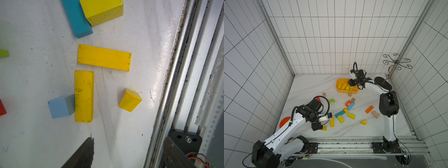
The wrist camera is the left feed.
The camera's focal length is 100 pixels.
- What's the range from the camera to the light-blue cube at (61, 106)? Roughly is fine.
- About 158 millimeters
- How far is the light-blue cube at (61, 106) displaced sideways from the gripper fingers? Roughly is fine.
- 106 millimeters left
